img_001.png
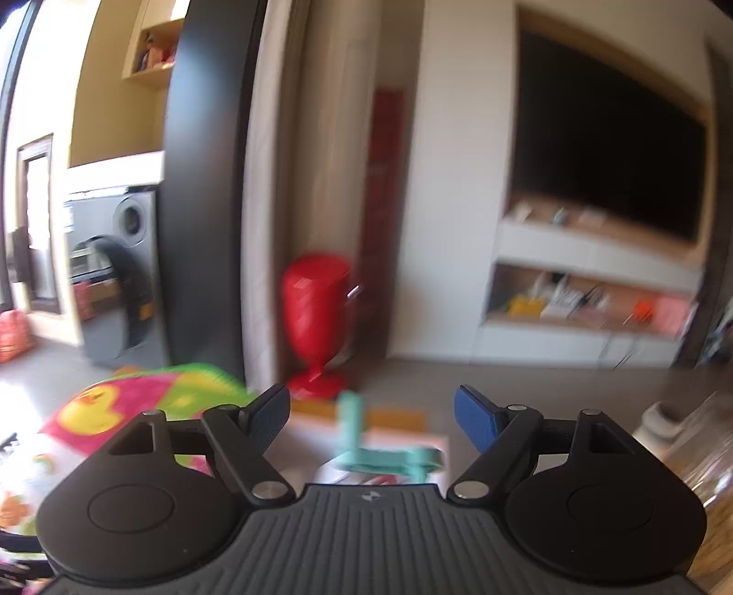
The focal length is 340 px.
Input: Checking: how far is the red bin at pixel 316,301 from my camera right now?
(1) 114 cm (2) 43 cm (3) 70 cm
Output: 1
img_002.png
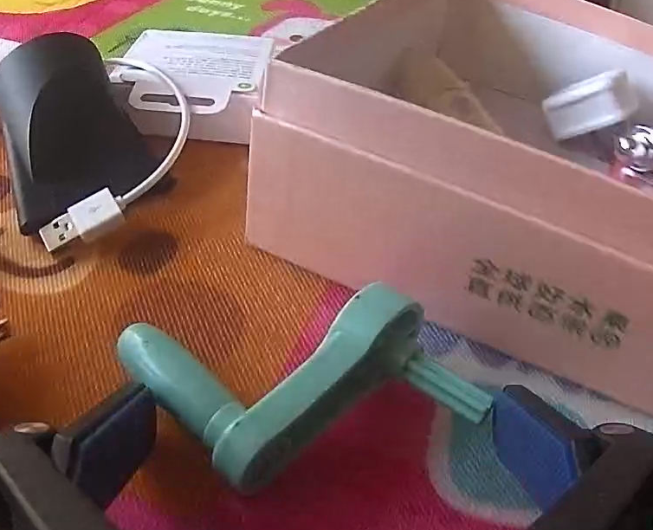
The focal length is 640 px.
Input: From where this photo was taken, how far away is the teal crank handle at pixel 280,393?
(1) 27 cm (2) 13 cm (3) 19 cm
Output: 2
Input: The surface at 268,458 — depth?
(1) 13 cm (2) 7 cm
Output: 1
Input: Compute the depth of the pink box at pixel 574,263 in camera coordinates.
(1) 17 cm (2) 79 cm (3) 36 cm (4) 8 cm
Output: 1
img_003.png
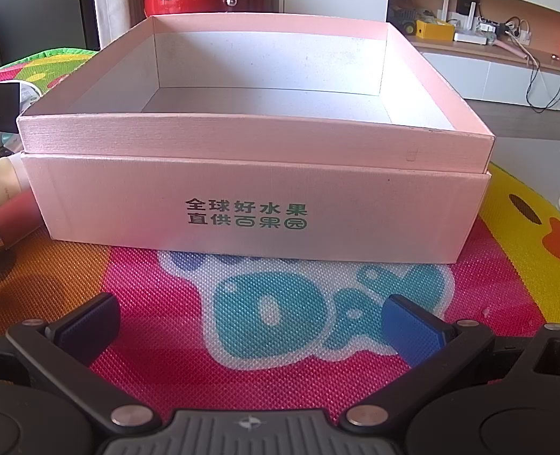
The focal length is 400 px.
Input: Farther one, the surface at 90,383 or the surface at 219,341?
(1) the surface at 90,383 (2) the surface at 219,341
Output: 2
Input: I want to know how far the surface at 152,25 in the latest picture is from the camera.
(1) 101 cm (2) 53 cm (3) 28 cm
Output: 3
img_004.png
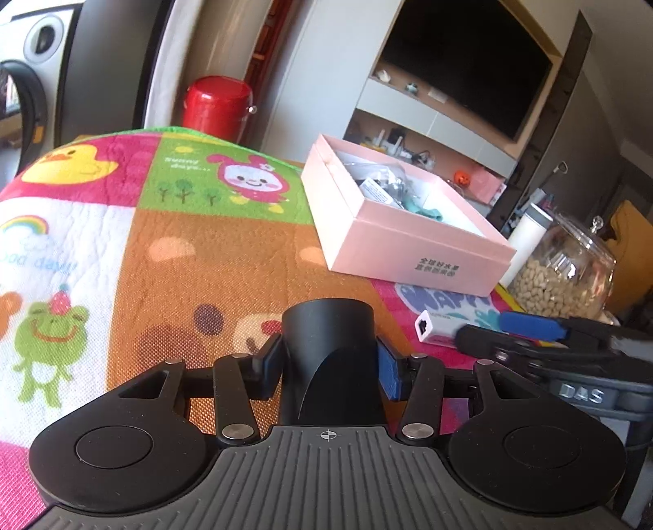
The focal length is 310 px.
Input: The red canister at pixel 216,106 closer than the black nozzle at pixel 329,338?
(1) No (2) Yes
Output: 1
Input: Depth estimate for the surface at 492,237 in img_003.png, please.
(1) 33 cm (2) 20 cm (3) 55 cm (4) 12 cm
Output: 2
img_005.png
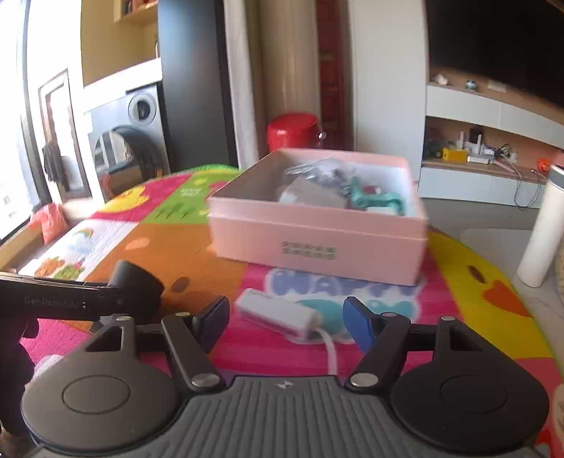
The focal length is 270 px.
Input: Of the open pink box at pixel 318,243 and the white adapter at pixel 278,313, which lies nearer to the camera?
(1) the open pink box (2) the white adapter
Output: 2
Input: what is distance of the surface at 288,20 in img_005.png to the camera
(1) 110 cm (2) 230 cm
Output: 1
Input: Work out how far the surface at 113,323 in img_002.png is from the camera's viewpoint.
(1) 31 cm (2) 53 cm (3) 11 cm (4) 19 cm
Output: 4
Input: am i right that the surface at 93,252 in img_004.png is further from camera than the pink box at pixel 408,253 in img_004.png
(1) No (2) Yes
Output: 1
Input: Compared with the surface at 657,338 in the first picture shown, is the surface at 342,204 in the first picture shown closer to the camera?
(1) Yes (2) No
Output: 1
